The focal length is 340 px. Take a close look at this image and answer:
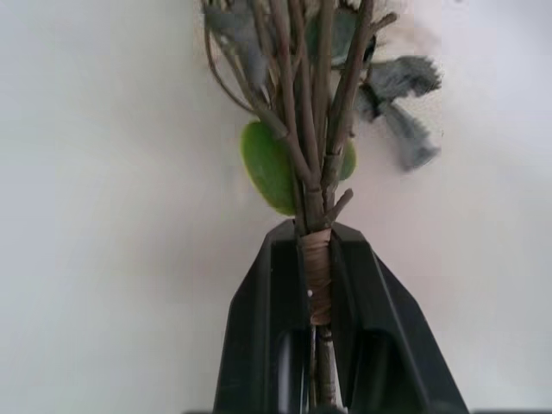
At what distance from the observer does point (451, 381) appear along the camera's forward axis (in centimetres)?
5.9

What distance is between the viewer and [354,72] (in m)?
0.089

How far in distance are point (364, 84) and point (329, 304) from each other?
0.066 meters

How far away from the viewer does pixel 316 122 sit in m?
0.090

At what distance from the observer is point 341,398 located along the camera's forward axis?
0.070 metres

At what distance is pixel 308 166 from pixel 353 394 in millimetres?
54

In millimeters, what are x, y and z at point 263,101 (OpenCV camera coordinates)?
(-3, -29, 89)

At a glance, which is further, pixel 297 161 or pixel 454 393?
pixel 297 161

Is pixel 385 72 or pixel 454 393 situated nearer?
pixel 454 393

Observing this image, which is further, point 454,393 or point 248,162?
point 248,162

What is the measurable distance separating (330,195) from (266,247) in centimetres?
2.5

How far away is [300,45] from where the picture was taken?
0.086 m

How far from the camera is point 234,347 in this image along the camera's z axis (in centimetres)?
6.2

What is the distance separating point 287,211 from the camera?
9.6 cm

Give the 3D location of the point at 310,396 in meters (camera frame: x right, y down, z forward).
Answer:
(0.008, 0.045, 0.081)

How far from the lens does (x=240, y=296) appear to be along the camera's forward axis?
0.230 feet

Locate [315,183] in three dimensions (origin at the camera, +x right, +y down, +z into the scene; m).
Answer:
(0.010, -0.007, 0.089)

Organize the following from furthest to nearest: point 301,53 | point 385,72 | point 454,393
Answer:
point 385,72 → point 301,53 → point 454,393

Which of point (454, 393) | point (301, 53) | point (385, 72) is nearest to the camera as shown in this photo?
point (454, 393)

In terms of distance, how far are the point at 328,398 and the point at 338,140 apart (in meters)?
0.066

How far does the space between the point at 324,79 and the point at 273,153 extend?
0.023m

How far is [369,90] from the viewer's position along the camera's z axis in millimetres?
109
